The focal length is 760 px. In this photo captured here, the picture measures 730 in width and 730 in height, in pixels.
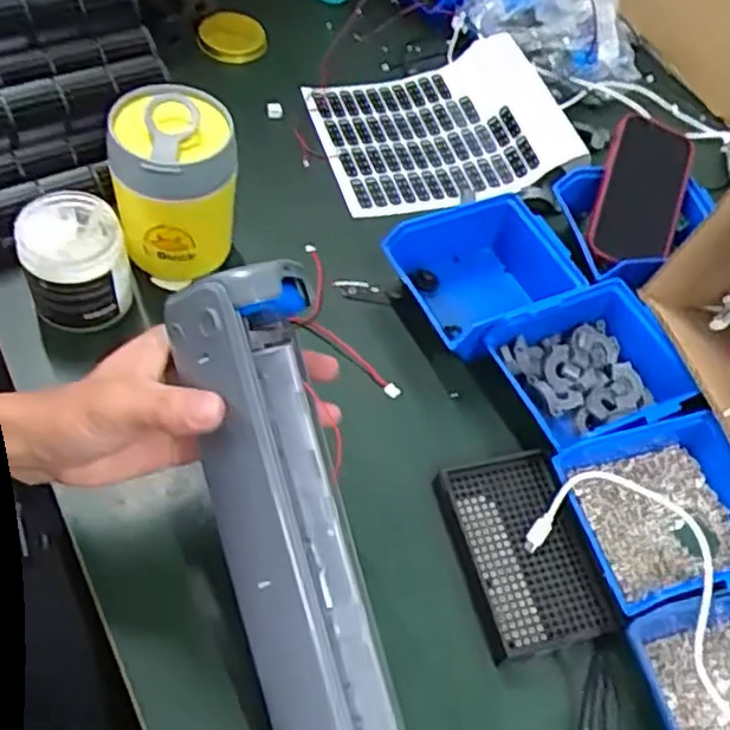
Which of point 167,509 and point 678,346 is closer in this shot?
point 167,509

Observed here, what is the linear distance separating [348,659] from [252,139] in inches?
22.20

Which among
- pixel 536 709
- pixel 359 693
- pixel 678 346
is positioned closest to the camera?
pixel 359 693

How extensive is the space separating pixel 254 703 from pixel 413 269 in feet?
1.255

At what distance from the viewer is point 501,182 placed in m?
0.777

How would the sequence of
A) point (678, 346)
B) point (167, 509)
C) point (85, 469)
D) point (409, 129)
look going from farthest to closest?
point (409, 129)
point (678, 346)
point (167, 509)
point (85, 469)

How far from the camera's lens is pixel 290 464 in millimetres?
383

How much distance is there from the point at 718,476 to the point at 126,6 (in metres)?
0.636

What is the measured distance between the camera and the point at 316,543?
0.381 m

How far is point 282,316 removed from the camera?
436 millimetres

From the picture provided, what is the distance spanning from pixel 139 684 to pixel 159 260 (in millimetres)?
320

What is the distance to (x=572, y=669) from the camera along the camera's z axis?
1.643 feet

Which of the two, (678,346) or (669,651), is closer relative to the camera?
(669,651)

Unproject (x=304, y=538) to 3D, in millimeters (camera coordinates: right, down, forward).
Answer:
(-30, 87, 380)

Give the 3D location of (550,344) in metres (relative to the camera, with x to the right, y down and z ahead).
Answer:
(0.154, -0.017, 0.631)

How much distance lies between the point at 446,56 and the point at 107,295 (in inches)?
19.80

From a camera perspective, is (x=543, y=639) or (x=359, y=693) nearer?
(x=359, y=693)

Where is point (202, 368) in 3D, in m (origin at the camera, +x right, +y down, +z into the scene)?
(-0.084, 0.002, 0.392)

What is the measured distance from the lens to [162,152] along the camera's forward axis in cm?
53.9

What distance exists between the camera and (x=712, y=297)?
2.114 feet

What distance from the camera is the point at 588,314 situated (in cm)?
63.4

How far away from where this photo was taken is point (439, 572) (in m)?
0.544

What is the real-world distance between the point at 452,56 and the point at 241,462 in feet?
2.143
